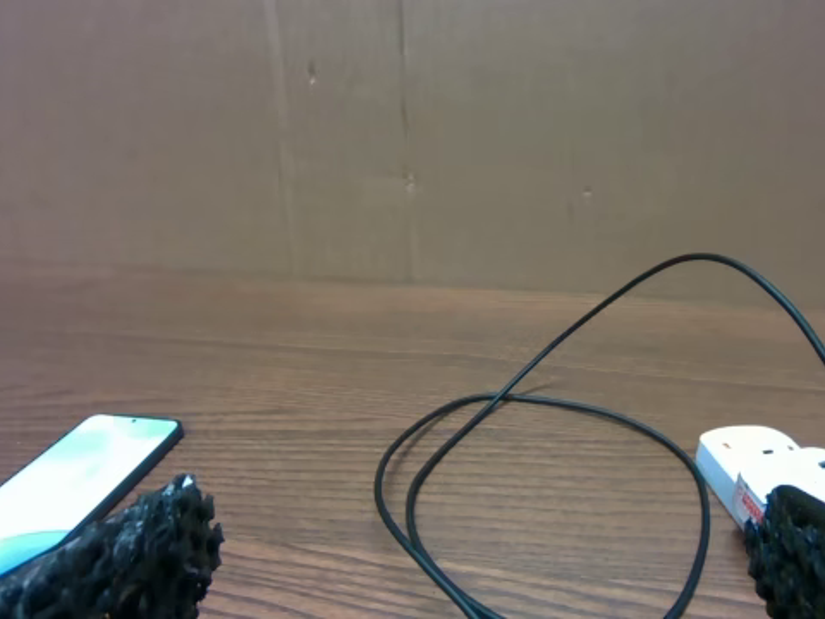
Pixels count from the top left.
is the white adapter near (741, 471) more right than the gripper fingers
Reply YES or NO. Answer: YES
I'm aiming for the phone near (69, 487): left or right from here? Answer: left
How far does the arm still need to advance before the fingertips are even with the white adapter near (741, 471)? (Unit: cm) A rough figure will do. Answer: 17
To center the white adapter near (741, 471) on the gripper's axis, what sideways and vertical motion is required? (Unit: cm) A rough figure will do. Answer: right: 13; down: 14
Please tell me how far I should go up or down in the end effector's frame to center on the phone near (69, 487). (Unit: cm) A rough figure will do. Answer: down: 17
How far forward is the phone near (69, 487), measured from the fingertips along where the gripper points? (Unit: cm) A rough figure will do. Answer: 19
